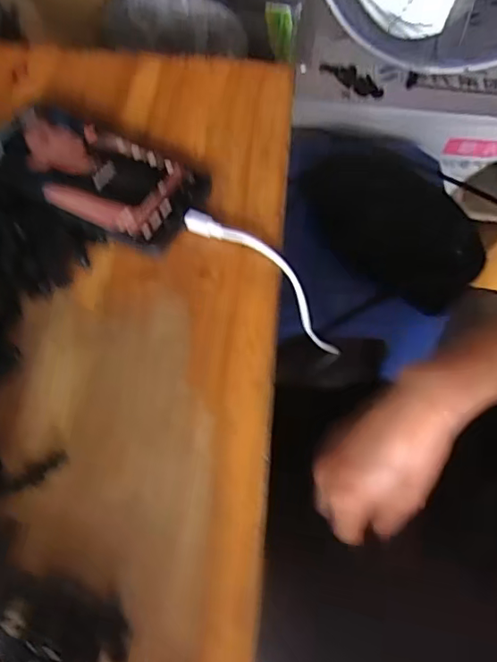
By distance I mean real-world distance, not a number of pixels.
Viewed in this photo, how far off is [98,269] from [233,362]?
10.8 centimetres

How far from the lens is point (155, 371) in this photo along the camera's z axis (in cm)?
29.4

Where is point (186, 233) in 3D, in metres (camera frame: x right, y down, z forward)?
(-0.043, -0.065, 0.346)

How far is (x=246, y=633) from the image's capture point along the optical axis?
23.5 centimetres

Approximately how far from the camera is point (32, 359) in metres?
0.289

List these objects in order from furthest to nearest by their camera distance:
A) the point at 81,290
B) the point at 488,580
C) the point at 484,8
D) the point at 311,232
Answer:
the point at 484,8 → the point at 311,232 → the point at 488,580 → the point at 81,290

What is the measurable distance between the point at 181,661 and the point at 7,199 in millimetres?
295

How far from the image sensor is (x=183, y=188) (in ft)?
1.181

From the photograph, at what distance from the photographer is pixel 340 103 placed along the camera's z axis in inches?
31.85

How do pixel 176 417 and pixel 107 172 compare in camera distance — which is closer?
pixel 176 417

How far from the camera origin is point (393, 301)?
65.1 cm

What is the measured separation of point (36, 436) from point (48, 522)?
4.9cm

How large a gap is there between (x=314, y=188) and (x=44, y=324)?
17.63 inches

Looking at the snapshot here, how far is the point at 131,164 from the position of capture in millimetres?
368

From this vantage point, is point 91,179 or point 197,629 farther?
point 91,179

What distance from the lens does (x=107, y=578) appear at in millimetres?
238

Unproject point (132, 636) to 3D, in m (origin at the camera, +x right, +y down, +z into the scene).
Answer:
(-0.054, 0.141, 0.227)

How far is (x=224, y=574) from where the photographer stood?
245 millimetres

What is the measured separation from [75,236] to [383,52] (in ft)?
2.279

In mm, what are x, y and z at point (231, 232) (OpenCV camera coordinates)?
(-13, -64, 342)

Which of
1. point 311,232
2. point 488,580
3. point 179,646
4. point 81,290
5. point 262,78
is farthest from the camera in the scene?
point 311,232

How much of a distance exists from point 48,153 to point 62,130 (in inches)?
0.93

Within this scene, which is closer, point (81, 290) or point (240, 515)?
point (240, 515)
